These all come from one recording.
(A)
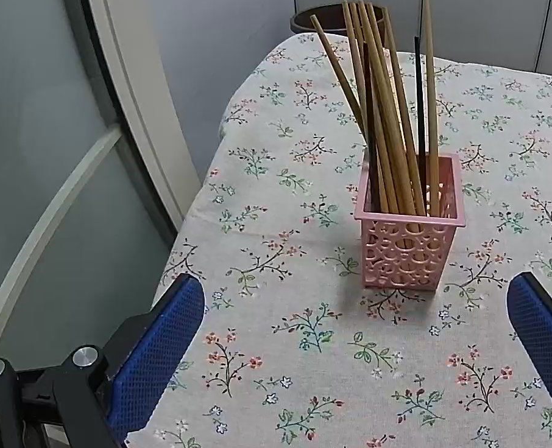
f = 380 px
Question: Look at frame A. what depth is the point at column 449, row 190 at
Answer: 27.1 centimetres.

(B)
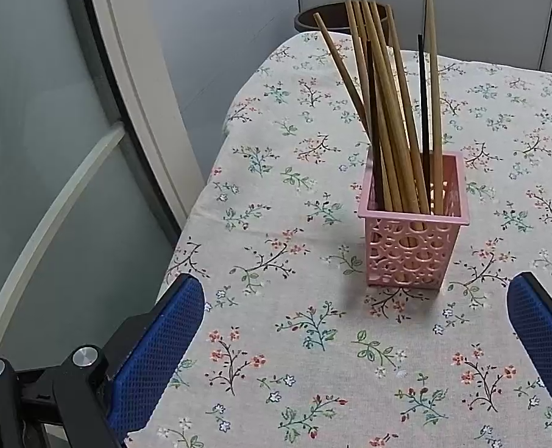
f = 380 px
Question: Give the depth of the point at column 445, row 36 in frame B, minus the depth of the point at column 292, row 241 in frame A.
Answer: 58.1 centimetres.

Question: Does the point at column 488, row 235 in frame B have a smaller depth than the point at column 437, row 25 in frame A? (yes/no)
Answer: Yes.

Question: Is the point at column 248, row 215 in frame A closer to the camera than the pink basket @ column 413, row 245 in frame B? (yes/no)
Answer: No.

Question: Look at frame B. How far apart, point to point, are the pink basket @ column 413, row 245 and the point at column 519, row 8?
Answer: 101.0 centimetres.

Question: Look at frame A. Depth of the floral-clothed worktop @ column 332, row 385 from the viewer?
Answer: 27.3 centimetres.

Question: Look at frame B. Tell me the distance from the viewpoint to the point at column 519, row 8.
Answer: 78.9 centimetres.

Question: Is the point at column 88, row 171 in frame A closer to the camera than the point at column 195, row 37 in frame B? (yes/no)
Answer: Yes.

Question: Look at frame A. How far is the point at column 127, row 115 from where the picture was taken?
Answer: 31.6 centimetres.

